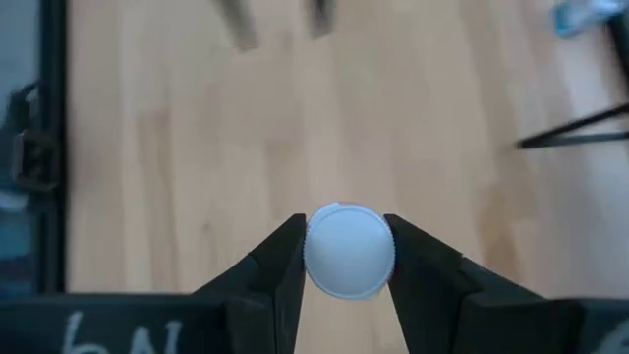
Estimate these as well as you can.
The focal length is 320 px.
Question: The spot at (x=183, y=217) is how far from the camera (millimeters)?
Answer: about 318 millimeters

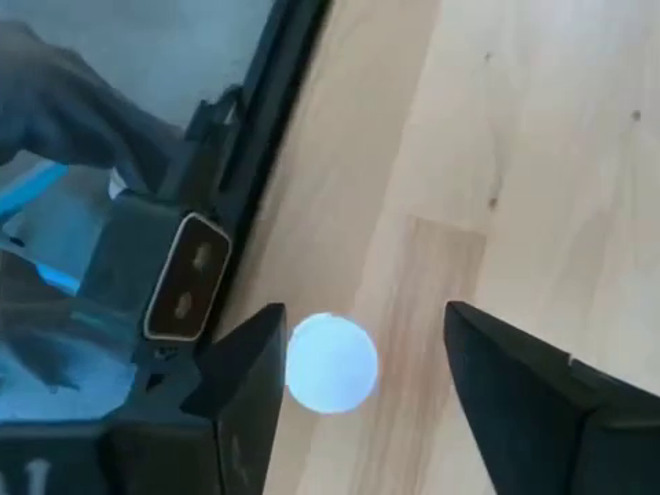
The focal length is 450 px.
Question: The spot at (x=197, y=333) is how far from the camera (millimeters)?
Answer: about 171 millimeters

